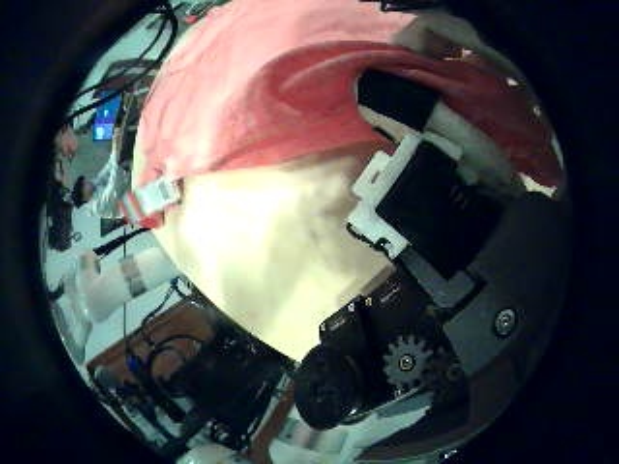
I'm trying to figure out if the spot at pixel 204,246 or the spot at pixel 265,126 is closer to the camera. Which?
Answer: spot at pixel 265,126
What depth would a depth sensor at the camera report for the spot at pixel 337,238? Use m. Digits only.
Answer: 0.10
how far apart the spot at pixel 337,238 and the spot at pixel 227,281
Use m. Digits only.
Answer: 0.15
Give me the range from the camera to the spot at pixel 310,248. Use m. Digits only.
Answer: 0.11
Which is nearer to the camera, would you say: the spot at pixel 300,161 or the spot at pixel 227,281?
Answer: spot at pixel 300,161
